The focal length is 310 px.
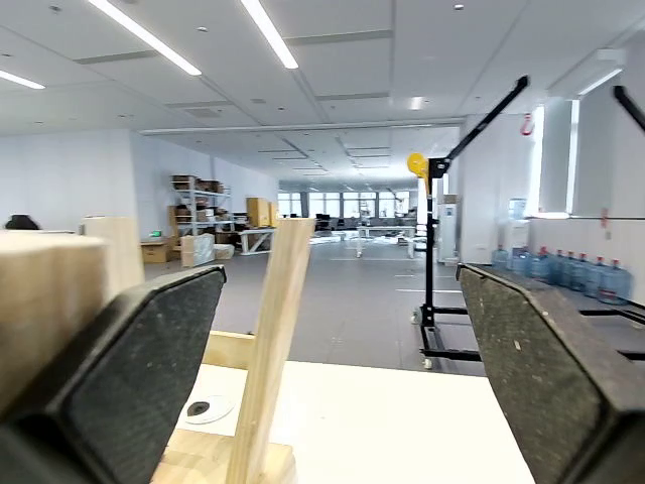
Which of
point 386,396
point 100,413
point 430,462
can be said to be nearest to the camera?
point 100,413

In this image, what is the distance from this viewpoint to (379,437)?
0.33 m

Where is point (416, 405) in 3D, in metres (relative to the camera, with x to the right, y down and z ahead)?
(0.103, 0.185, 0.381)

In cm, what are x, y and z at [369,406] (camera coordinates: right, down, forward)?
(4.4, 18.6, 38.0)

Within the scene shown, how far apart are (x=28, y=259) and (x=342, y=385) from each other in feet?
1.38

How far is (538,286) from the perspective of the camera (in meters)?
0.07

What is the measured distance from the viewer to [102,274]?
6.1cm

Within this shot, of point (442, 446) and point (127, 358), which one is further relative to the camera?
point (442, 446)

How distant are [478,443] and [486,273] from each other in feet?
1.05

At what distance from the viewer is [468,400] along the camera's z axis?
38.9cm

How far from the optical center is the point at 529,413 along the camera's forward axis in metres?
0.07

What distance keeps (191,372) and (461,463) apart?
0.31 metres

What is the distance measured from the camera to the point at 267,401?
18.5cm

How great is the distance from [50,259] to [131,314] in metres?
0.02

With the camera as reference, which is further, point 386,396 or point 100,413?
point 386,396

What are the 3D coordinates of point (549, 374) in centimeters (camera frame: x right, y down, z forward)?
(4.2, 2.3, 6.0)

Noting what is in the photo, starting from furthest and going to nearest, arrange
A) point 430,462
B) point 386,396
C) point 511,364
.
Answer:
point 386,396 > point 430,462 > point 511,364

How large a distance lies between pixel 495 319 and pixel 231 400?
39.9cm

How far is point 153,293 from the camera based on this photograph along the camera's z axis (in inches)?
2.61

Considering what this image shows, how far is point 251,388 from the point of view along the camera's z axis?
0.588 feet

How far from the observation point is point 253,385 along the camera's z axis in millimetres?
178

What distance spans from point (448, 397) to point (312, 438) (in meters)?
0.18

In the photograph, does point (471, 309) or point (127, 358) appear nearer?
point (127, 358)
